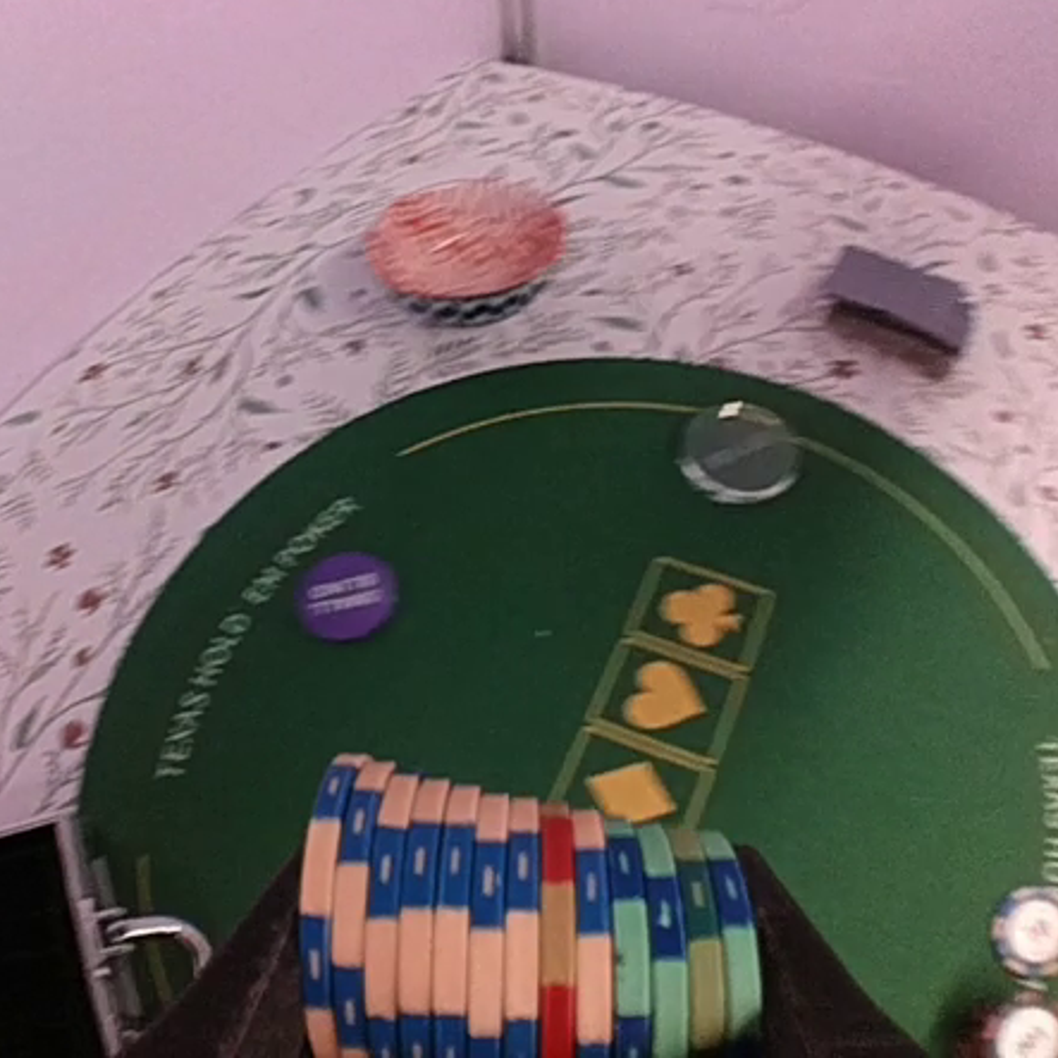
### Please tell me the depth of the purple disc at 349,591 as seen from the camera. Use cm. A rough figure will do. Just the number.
37

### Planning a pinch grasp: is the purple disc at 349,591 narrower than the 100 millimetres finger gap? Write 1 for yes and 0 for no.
1

